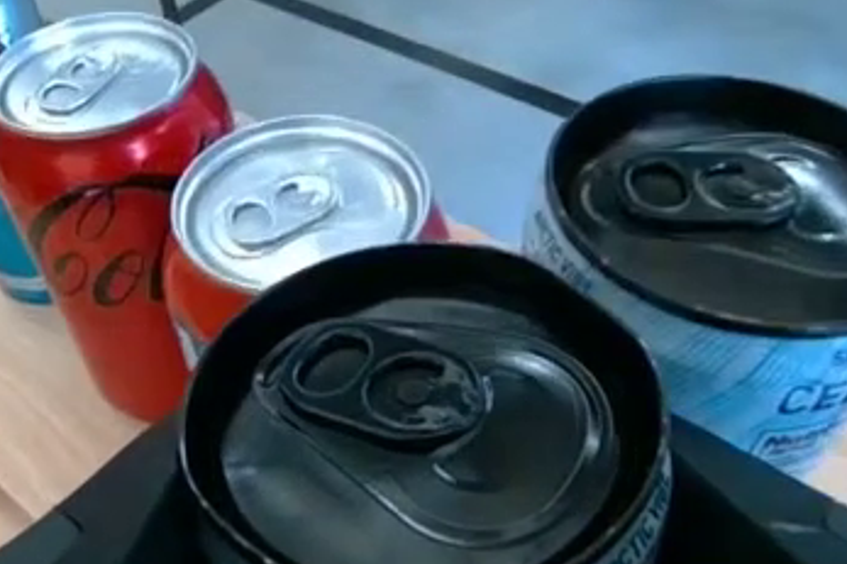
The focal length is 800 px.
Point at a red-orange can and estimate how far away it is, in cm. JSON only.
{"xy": [303, 191], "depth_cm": 17.0}
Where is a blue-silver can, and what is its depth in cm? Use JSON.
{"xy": [743, 218], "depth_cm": 11.8}
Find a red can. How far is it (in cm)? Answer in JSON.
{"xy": [108, 108], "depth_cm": 19.3}
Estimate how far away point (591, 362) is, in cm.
9.4
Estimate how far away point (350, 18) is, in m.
2.058
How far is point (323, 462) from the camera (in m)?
0.087
